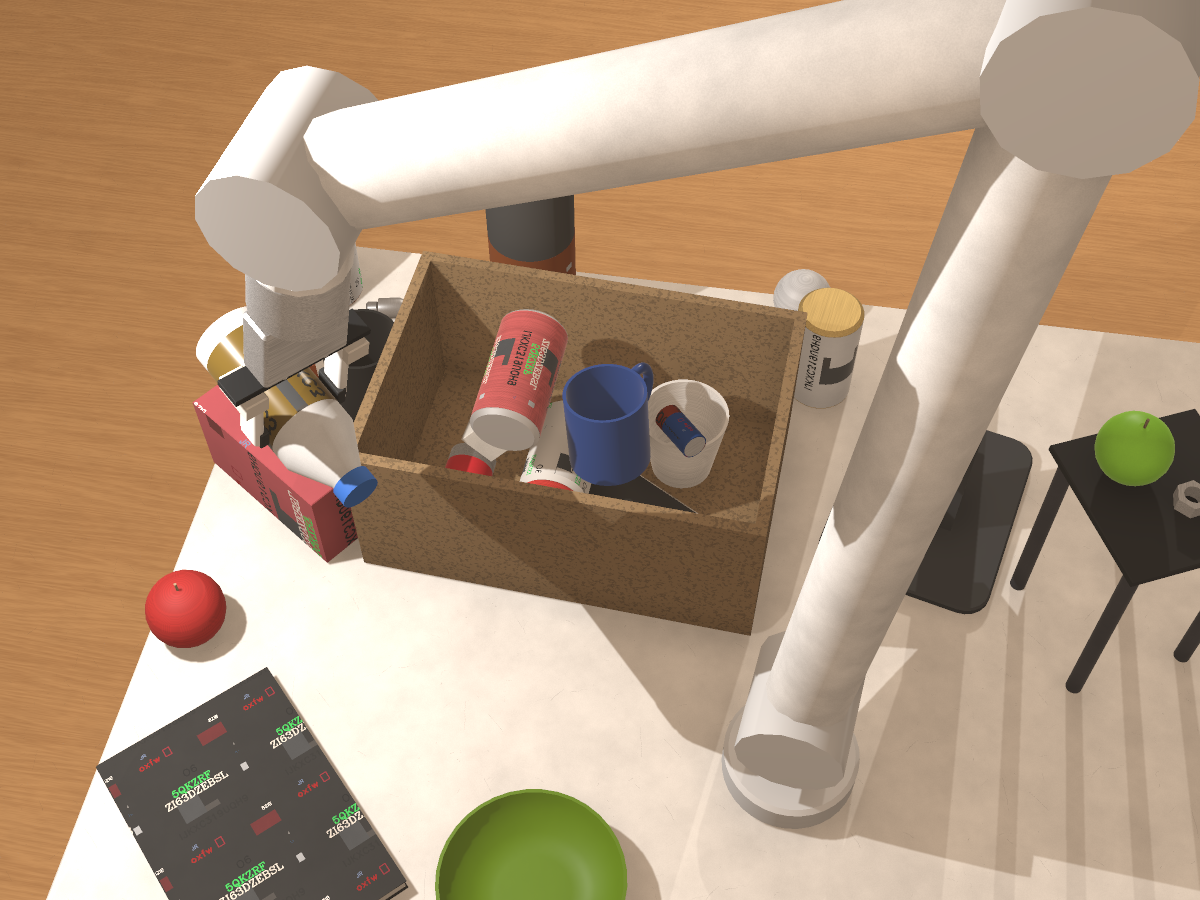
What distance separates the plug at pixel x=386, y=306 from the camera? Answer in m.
1.62

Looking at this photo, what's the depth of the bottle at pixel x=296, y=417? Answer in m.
1.07

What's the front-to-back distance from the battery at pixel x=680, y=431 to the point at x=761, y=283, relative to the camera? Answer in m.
1.27

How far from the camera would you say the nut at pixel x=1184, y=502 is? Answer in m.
1.22

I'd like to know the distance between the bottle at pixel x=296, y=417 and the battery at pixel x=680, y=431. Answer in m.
0.45

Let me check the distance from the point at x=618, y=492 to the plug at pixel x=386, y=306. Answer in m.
0.35

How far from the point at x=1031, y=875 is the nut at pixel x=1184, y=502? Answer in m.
0.34

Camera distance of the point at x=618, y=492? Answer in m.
1.48

